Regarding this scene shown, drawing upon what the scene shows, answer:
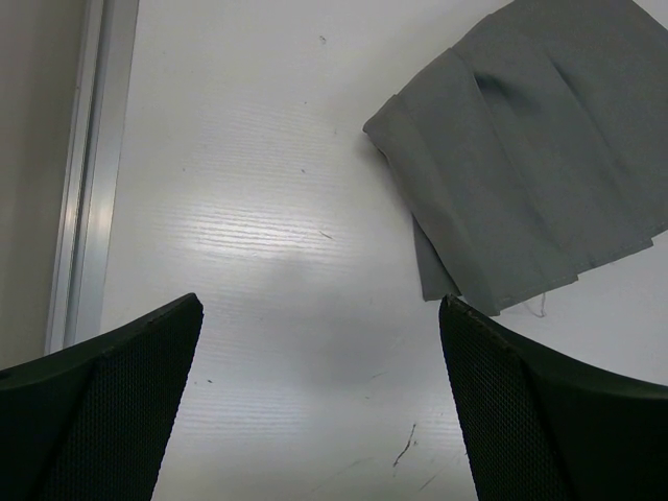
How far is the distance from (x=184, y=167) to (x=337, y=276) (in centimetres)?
15.6

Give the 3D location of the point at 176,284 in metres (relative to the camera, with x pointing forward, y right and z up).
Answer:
(0.335, -0.129, -0.025)

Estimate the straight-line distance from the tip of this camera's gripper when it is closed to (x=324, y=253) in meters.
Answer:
0.201

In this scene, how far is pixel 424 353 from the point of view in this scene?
1.172 feet

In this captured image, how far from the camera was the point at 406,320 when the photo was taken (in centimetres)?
35.6

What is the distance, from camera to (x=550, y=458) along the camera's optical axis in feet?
0.234

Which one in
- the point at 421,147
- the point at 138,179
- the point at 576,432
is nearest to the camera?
the point at 576,432

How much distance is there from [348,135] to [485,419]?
291mm

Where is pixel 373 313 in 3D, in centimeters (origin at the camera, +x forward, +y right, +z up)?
(35.3, 3.4, -5.1)

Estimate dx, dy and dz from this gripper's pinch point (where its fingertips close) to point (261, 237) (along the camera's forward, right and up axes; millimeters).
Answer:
(194, -55, 31)

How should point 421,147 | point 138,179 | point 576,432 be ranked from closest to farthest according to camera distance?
point 576,432 → point 421,147 → point 138,179

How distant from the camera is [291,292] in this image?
346 millimetres

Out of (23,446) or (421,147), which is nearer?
(23,446)

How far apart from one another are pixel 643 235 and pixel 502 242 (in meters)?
0.118

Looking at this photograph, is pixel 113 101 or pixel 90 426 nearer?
pixel 90 426

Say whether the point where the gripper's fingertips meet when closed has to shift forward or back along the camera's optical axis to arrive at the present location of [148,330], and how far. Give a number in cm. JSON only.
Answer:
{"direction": "back", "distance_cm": 4.2}

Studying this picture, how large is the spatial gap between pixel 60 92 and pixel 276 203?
200 millimetres

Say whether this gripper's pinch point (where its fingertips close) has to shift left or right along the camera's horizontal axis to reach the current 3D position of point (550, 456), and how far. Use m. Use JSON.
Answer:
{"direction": "right", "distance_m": 0.044}

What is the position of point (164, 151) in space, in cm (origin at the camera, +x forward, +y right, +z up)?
(33.6, -14.0, 8.4)

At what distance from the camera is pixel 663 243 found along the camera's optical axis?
0.382 metres

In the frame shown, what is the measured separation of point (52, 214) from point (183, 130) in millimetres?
128

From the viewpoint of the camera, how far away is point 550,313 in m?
0.370

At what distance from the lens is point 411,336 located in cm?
35.6

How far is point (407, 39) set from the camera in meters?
0.360

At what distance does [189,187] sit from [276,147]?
0.079 metres

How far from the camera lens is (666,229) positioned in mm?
327
